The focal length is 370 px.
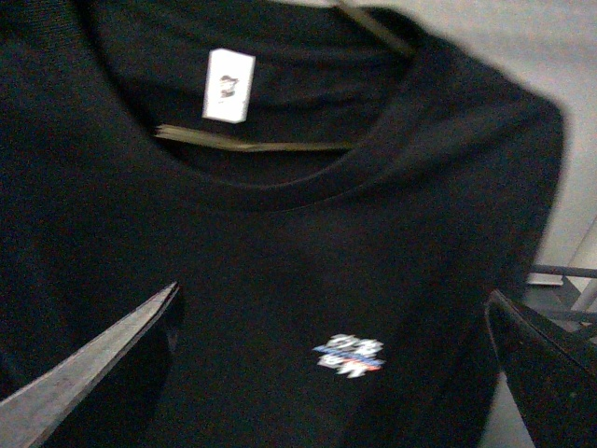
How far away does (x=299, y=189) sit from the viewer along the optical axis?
0.675 ft

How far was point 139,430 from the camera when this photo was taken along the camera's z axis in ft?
0.265

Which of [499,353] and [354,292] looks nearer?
[499,353]

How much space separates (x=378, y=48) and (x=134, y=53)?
0.123m

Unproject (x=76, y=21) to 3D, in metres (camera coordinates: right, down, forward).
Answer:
(-0.102, -0.095, 0.169)

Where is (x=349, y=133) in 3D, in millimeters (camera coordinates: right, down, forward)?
(29, -54, 209)

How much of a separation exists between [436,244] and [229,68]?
156mm

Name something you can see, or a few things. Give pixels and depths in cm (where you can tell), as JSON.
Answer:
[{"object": "thin tan coat hanger", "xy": [252, 146]}, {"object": "shirt", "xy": [279, 252], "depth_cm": 22.5}, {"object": "white label", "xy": [229, 86], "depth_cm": 18.7}]

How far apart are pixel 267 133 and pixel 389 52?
0.077 metres

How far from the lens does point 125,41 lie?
0.177 meters

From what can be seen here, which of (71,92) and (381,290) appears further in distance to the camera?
(381,290)

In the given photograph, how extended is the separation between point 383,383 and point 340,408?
0.132ft

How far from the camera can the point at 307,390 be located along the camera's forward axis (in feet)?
0.925

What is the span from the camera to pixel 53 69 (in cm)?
17.5

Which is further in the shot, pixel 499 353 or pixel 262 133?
pixel 262 133

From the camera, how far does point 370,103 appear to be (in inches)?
8.07

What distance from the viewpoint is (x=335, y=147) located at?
208mm

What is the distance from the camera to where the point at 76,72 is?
0.176 meters
